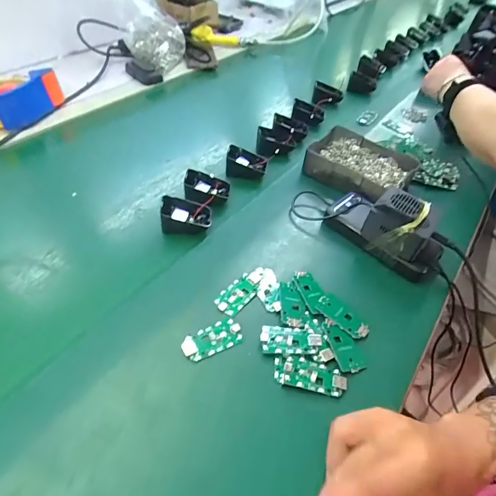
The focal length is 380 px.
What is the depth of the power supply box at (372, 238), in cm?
50.6
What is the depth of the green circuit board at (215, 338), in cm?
39.9
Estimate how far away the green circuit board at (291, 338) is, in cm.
40.3
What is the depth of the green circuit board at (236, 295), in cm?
45.1
